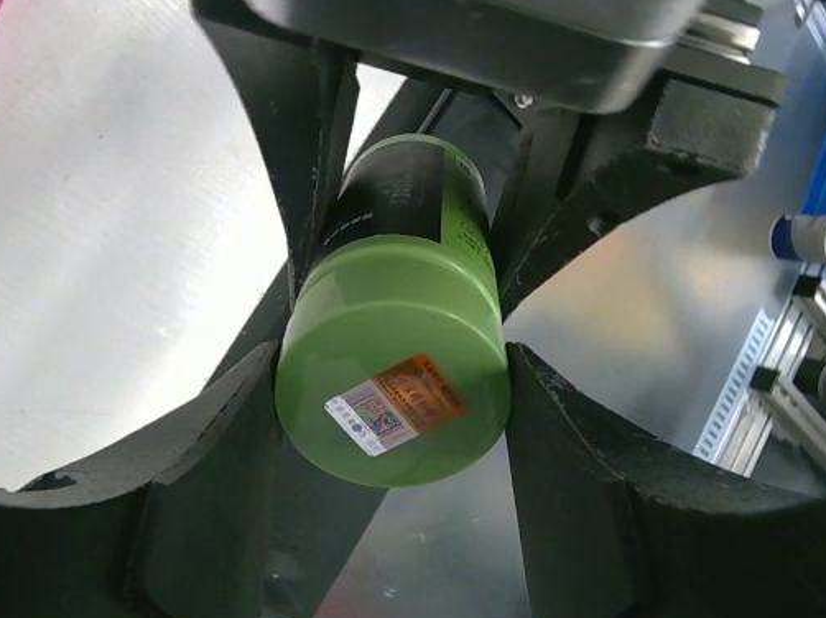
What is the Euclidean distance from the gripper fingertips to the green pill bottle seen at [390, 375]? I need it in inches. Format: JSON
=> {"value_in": 0.7}
